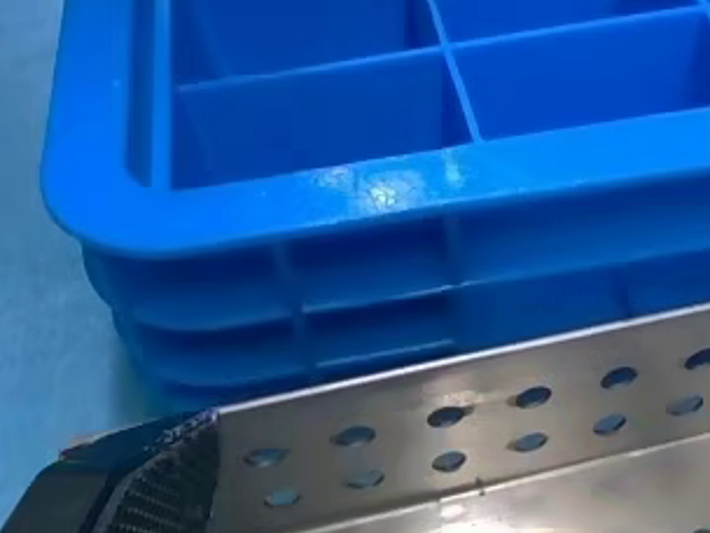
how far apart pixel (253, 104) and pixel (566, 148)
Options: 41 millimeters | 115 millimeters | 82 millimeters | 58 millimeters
82 millimeters
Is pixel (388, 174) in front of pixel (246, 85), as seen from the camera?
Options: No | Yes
Yes
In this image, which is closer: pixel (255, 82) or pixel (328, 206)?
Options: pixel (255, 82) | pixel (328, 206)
pixel (328, 206)
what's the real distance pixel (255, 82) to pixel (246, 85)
2 millimeters
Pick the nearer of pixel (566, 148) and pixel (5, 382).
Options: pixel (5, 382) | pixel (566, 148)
pixel (566, 148)
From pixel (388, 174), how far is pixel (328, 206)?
11 millimeters
